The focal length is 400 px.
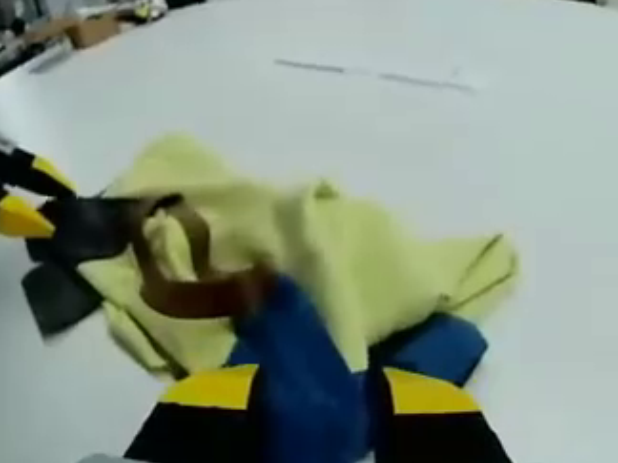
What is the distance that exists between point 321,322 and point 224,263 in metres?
0.087

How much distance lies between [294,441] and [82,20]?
1398 mm

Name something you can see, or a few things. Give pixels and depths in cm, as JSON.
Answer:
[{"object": "yellow-green cloth", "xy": [329, 246], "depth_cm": 17.6}]

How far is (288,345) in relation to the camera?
15.1 cm

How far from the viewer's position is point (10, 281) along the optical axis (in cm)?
27.0

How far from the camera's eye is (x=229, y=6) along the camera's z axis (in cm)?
105.3

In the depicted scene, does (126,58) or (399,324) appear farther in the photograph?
(126,58)

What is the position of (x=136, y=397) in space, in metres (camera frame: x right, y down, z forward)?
(-0.089, 0.089, 0.186)

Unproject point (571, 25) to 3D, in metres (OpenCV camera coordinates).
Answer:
(0.460, -0.343, 0.527)

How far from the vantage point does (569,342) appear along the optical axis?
165 mm

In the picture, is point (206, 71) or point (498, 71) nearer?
point (498, 71)

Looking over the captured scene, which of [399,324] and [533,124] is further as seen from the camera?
[533,124]

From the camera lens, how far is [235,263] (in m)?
0.222

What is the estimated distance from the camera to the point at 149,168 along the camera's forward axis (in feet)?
1.045

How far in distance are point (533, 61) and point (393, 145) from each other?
26.9 centimetres

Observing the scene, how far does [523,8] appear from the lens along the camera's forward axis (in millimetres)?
627

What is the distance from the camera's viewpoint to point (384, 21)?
634mm

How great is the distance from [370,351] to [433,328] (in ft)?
0.105
